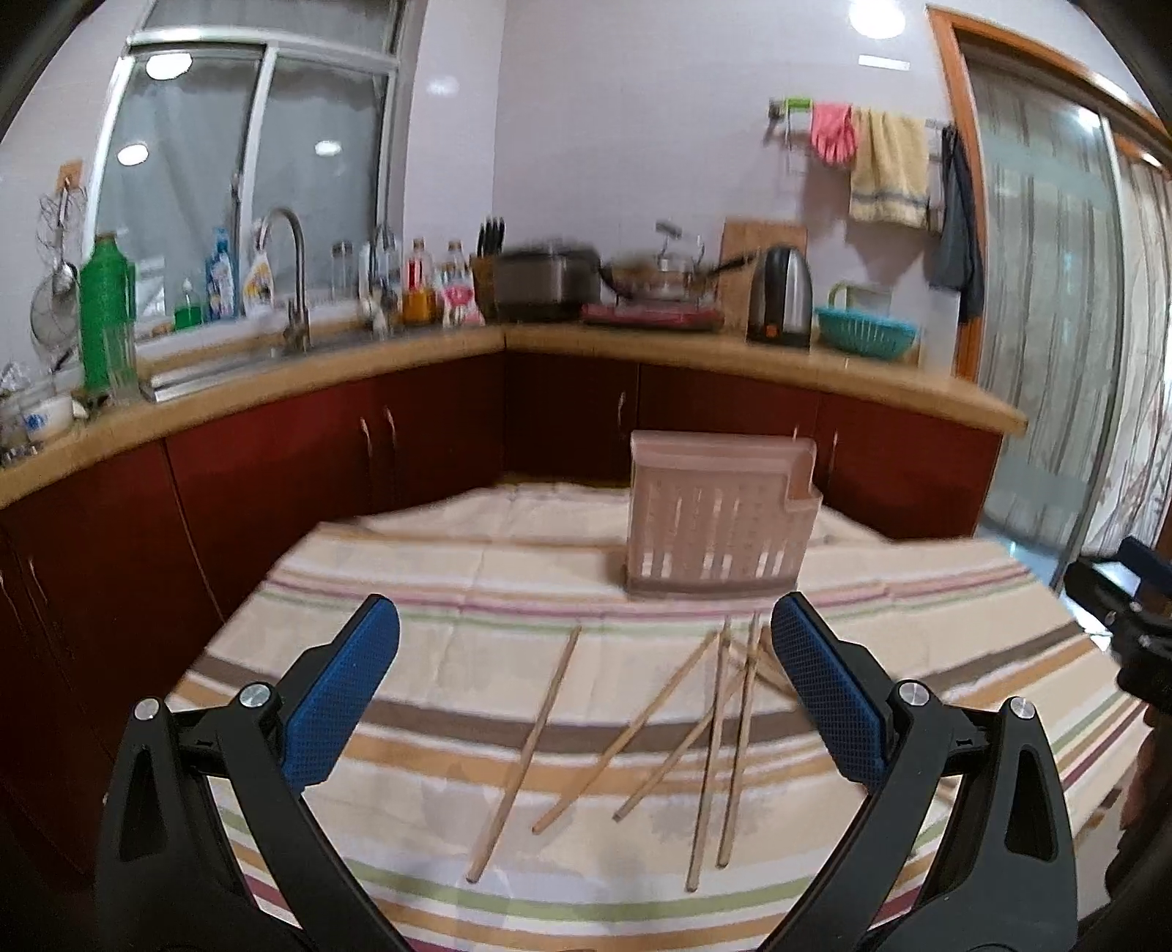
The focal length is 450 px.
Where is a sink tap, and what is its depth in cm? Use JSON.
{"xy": [299, 312], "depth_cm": 94.1}
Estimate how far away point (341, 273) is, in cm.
117.1
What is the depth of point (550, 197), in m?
1.443
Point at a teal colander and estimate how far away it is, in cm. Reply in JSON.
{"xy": [852, 332], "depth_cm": 87.9}
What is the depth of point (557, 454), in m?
1.065
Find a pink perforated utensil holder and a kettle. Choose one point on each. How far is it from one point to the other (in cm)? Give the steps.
Pink perforated utensil holder: at (722, 510), depth: about 38.1 cm
Kettle: at (783, 292), depth: about 81.2 cm
Gap across the image: about 49.3 cm
Depth gap = 81.2 - 38.1 = 43.1 cm
Total distance = sqrt(gap across the image^2 + depth gap^2) = sqrt(49.3^2 + 43.1^2) = 65.5 cm
